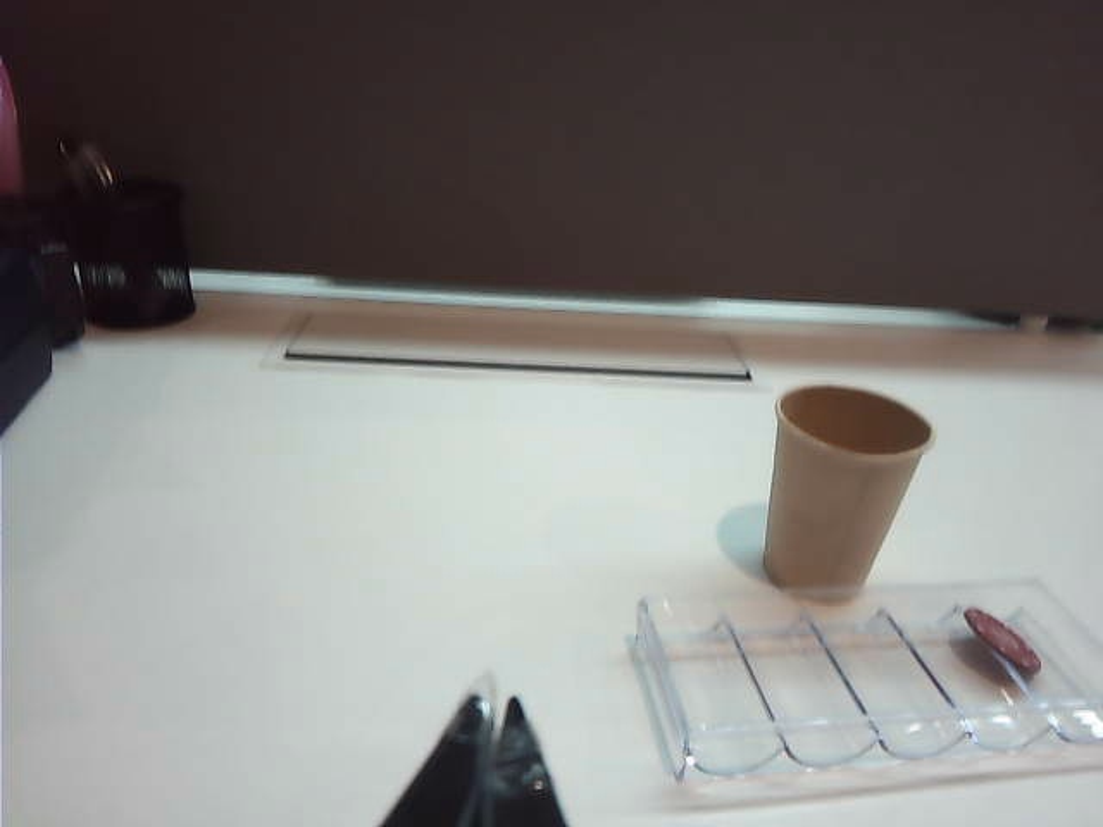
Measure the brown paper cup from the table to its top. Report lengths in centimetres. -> 9.3 centimeters
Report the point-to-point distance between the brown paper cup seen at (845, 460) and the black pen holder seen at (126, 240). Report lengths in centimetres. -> 54.4 centimeters
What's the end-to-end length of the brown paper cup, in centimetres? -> 10.2 centimeters
